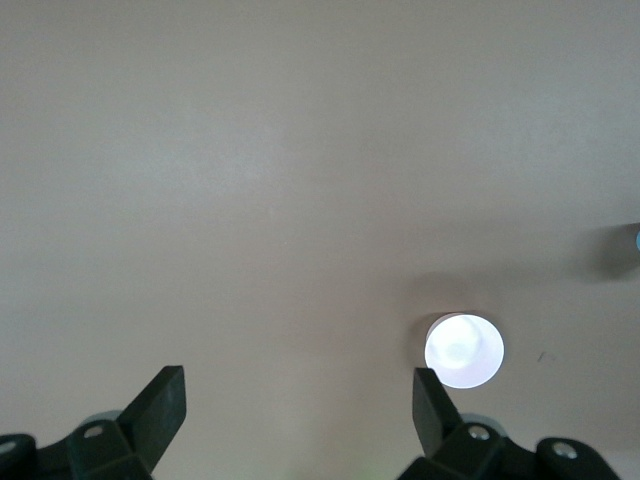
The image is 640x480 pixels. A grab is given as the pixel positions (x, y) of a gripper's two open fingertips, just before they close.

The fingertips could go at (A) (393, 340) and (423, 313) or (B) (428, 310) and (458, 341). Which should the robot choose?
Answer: B

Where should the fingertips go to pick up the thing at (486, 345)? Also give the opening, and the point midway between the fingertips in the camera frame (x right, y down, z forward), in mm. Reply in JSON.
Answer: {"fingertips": [[429, 374], [459, 348]], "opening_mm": 66, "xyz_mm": [197, 191, 629]}

